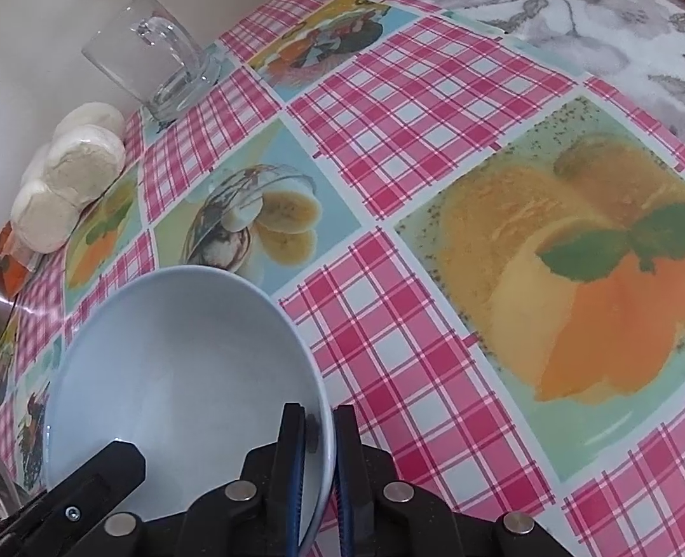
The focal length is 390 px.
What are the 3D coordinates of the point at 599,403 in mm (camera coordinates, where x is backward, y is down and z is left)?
(-98, 36, -81)

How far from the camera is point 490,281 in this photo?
0.131 meters

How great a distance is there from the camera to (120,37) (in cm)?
23.7

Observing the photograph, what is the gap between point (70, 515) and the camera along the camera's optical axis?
3.26 inches

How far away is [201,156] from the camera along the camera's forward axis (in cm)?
25.4

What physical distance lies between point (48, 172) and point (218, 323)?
0.988ft

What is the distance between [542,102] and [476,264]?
3.61 inches

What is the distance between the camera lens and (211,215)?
0.220 meters

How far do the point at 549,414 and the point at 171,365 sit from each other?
0.135m

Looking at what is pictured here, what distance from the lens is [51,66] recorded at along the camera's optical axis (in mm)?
328

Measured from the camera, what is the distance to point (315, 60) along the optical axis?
9.59 inches

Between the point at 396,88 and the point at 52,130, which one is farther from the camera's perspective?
the point at 52,130

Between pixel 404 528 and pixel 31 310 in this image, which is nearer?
pixel 404 528

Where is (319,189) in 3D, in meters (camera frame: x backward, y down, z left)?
(-0.187, -0.043, 0.011)

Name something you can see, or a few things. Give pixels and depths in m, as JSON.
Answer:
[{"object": "pale blue bowl", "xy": [179, 361], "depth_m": 0.136}]

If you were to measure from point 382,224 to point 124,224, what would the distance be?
0.215 m

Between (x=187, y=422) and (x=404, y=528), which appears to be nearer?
(x=404, y=528)

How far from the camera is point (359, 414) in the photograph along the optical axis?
131mm
